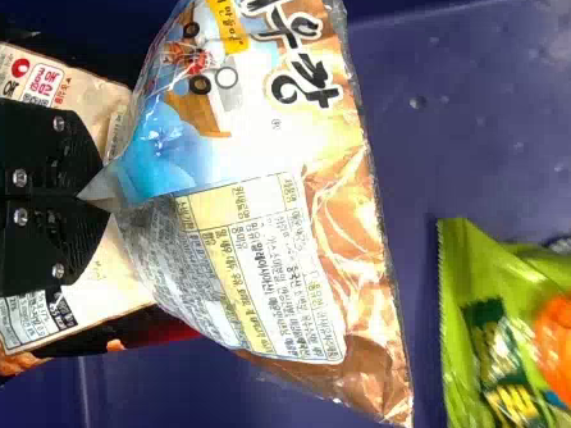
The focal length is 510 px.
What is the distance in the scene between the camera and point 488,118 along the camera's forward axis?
0.772ft

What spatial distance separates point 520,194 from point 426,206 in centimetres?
4.2

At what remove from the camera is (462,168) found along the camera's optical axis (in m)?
0.24

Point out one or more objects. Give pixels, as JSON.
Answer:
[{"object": "snack bag", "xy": [272, 185]}]

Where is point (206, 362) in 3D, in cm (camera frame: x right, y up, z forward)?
(-3.9, -7.3, 25.1)

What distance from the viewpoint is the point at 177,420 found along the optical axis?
0.25 meters

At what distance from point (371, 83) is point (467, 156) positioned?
57 mm

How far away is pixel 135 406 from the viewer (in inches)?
10.10

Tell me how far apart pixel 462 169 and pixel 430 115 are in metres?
0.03

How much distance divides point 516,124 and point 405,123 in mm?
51

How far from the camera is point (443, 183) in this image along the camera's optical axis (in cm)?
23.7

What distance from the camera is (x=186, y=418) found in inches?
9.93

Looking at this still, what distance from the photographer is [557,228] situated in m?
0.23

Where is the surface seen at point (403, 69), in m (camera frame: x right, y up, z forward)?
(0.057, 0.070, 0.242)

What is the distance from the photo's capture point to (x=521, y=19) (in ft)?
0.77
